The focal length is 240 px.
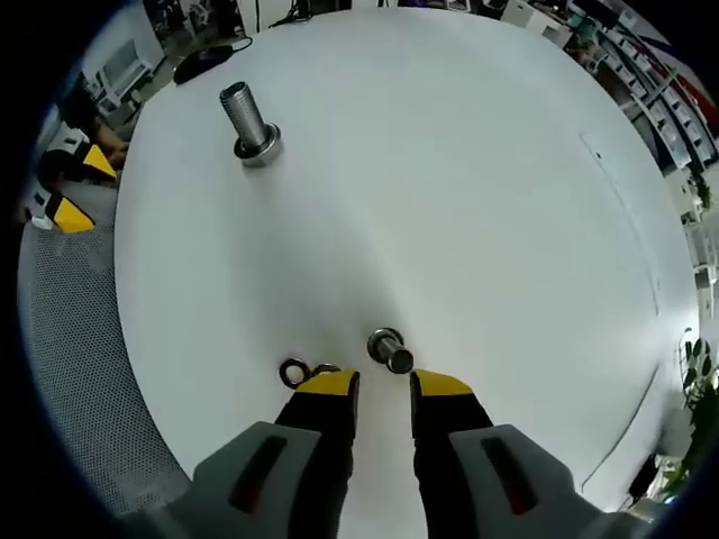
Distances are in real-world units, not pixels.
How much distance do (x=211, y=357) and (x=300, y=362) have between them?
0.215 ft

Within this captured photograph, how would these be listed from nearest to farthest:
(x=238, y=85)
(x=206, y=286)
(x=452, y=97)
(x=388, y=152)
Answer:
1. (x=238, y=85)
2. (x=206, y=286)
3. (x=388, y=152)
4. (x=452, y=97)

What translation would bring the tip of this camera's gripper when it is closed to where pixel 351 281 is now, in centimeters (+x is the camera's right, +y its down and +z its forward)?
(-2.4, -4.8, 1.1)

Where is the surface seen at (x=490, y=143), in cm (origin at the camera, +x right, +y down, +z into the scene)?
(10.2, -11.0, 16.8)

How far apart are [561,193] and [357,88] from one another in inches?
8.51

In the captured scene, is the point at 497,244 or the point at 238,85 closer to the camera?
the point at 238,85

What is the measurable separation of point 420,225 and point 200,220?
162 millimetres

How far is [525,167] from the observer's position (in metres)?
0.165

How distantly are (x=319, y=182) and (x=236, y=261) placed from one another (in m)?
0.077

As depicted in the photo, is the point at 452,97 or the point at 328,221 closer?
the point at 328,221

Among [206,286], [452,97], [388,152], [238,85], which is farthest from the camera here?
[452,97]

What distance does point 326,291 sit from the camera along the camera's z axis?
5.37 inches

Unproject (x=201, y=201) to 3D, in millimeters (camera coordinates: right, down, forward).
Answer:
(-136, -53, 147)

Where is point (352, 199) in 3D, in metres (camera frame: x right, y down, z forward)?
(-0.014, -0.045, 0.150)

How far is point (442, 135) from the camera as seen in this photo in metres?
0.166

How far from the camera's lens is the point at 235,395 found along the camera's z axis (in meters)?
0.119

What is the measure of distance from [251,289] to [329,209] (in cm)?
7.2

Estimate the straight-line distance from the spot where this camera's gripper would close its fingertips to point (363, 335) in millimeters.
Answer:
25

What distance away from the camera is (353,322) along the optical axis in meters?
0.133

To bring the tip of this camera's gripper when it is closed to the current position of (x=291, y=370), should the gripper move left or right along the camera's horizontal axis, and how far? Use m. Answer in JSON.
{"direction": "left", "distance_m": 0.059}

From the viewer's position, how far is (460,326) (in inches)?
5.32

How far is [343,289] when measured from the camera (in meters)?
0.137

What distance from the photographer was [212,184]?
0.492ft

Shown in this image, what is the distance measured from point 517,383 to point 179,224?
11.08 inches

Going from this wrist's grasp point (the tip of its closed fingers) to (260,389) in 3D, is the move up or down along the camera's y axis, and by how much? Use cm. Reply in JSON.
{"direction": "down", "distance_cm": 1.9}

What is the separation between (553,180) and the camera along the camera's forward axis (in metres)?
0.165

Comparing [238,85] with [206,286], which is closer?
[238,85]
